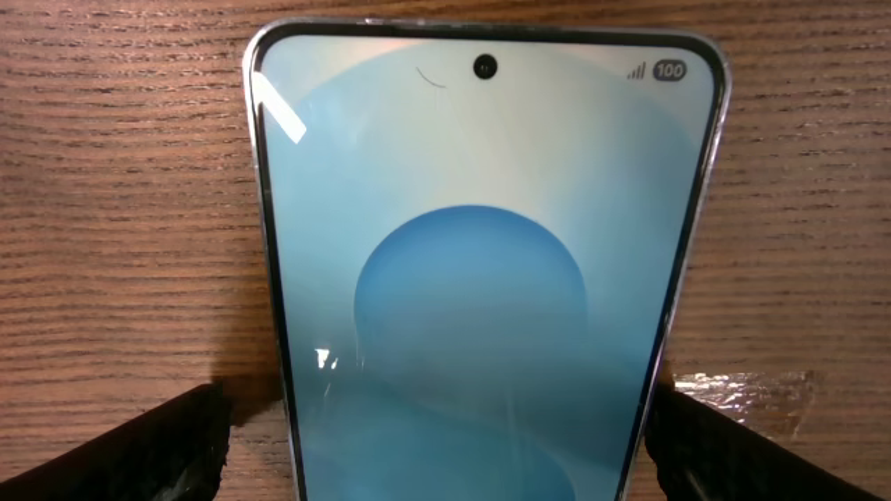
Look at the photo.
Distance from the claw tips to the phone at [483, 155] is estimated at 5.5 centimeters.
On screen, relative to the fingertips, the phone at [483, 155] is higher.
